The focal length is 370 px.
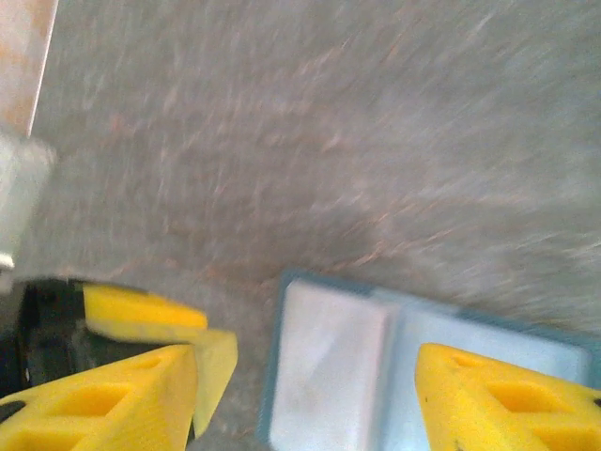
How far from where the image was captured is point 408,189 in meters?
0.187

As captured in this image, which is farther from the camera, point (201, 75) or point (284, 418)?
point (201, 75)

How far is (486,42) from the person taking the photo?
0.172 m

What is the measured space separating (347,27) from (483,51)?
78mm

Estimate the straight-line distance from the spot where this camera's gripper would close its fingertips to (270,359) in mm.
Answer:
140

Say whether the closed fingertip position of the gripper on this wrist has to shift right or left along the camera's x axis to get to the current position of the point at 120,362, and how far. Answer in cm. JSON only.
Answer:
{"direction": "left", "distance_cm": 4.1}

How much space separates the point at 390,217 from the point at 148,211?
201 millimetres

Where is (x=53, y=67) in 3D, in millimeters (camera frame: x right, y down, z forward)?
(-280, -174, 406)

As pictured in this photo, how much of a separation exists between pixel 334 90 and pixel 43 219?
0.358m

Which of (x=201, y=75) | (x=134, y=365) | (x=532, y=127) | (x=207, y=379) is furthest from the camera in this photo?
(x=201, y=75)

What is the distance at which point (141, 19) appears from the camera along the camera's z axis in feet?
1.064

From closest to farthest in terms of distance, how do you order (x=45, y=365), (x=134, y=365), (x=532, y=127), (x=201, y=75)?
(x=134, y=365) → (x=45, y=365) → (x=532, y=127) → (x=201, y=75)

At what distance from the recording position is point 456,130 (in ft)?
0.579

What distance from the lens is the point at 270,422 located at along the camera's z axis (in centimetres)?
21.6

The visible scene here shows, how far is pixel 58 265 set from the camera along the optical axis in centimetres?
37.0

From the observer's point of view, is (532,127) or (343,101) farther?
(343,101)

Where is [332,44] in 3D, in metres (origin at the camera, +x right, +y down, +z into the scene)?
(0.017, -0.105, 0.217)

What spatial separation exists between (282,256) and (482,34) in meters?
0.157

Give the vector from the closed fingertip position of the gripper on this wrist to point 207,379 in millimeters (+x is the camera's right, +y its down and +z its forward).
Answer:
(-37, 23, 42)

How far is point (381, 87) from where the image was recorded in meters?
0.199

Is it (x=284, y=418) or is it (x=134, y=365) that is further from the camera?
(x=284, y=418)

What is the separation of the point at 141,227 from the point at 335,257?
18.0 centimetres

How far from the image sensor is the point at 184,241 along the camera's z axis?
272 millimetres

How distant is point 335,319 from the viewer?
0.190 metres

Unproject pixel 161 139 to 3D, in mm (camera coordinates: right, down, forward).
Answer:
(-115, -67, 295)

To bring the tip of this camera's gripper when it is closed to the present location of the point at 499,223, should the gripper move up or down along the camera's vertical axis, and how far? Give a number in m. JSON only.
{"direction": "up", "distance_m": 0.035}
